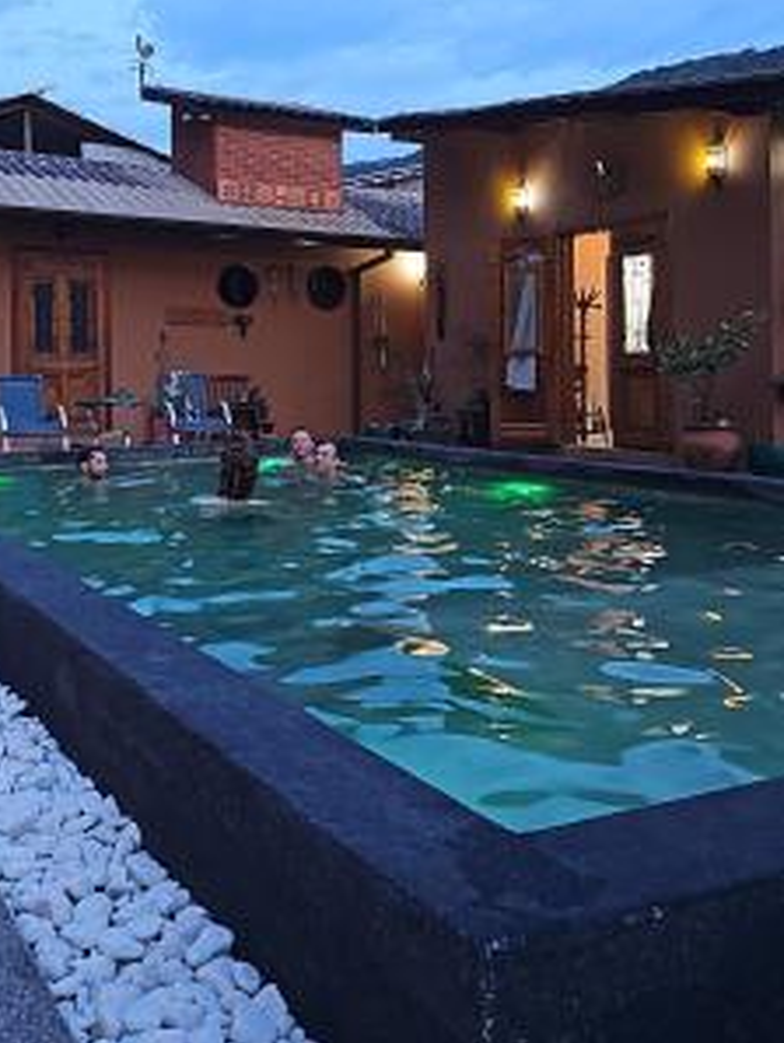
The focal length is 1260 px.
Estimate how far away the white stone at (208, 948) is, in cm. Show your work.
Endpoints: (184, 958), (232, 936)
Physical size ≈ 10.7 cm
Size in pixels = √((232 − 184)² + (958 − 936)²) = 53 px
Distance from the camera = focal length × physical size / size in pixels = 1260 × 10.7 / 53 = 254.4 cm
